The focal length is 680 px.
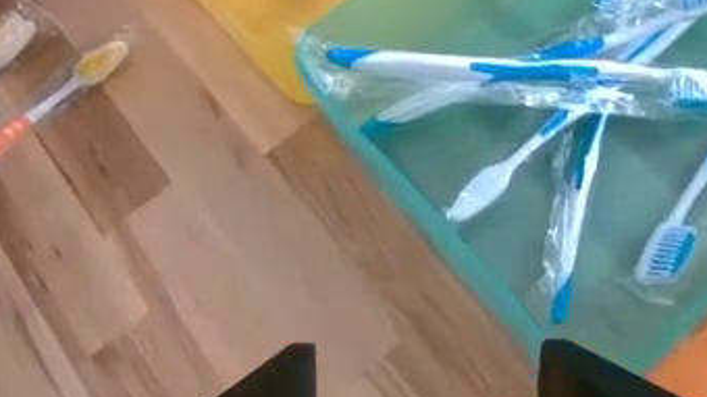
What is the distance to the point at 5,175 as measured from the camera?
0.360 m

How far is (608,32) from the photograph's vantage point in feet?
1.047

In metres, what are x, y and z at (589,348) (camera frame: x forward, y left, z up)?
(0.278, -0.100, -0.064)

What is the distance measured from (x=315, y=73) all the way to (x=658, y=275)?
0.166 metres

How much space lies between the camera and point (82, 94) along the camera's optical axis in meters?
0.374

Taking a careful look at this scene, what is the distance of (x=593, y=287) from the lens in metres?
0.288

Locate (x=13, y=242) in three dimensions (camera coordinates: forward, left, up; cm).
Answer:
(34.3, 17.1, -2.3)

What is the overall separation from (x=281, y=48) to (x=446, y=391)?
198mm

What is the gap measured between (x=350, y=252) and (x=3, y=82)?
22.5 centimetres

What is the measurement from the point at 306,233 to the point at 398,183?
7.8 cm

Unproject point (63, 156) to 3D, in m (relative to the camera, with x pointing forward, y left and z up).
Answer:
(0.360, 0.152, 0.021)

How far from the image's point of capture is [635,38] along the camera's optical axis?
31.3 cm

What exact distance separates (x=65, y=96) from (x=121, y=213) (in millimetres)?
80

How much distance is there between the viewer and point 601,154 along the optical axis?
1.025 ft

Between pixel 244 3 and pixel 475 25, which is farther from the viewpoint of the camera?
pixel 244 3

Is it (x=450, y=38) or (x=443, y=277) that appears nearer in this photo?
(x=443, y=277)

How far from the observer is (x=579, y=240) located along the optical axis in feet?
0.973

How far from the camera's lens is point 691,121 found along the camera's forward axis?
31.2 cm

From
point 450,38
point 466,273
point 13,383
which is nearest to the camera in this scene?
point 466,273

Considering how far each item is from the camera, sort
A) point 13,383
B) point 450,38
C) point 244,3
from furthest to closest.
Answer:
point 244,3 → point 450,38 → point 13,383

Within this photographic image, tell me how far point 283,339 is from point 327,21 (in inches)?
5.48

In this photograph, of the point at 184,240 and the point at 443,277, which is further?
the point at 184,240

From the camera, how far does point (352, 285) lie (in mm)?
307
